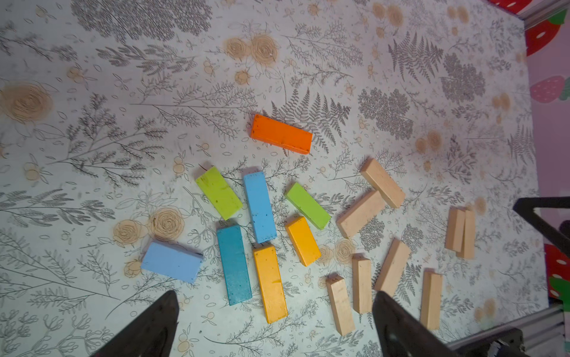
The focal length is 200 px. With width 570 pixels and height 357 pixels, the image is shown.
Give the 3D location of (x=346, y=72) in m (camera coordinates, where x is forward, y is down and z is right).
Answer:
(0.332, -0.175, 0.115)

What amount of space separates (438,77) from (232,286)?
0.520m

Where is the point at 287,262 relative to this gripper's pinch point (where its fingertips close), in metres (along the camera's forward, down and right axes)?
(0.191, 0.053, 0.014)

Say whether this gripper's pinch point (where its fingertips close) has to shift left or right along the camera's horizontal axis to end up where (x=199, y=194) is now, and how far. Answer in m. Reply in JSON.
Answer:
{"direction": "left", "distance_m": 0.100}

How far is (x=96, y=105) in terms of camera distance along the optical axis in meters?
0.226

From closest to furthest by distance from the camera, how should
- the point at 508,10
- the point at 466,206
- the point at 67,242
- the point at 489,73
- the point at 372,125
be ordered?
1. the point at 67,242
2. the point at 372,125
3. the point at 466,206
4. the point at 489,73
5. the point at 508,10

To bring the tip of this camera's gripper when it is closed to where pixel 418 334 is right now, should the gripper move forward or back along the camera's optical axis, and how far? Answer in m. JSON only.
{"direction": "back", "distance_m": 0.029}

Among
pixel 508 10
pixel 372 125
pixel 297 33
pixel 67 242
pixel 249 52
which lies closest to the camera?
pixel 67 242

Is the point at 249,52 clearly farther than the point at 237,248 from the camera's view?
Yes

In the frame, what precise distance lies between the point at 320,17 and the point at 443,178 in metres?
0.359

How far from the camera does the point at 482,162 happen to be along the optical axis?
0.429 meters

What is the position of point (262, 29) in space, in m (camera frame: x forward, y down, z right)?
(0.290, -0.212, -0.022)

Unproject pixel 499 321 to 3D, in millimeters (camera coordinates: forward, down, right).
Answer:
(422, 269, 474)

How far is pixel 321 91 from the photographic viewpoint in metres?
0.315

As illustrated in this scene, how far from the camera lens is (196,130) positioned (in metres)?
0.257

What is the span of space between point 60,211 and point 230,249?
18.3cm

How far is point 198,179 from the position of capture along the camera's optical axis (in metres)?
0.241

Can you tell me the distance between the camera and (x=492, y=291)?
0.420 m

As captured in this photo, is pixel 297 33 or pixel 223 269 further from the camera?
pixel 297 33

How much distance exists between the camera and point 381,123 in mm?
350

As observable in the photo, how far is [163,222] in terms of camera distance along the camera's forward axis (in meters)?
0.240

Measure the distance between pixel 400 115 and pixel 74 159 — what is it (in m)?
0.479

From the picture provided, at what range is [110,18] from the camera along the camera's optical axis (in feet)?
0.763

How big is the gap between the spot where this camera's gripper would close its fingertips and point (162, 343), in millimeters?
50

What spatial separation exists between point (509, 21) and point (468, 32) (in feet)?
0.556

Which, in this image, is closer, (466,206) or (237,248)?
(237,248)

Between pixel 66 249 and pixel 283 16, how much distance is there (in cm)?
39.2
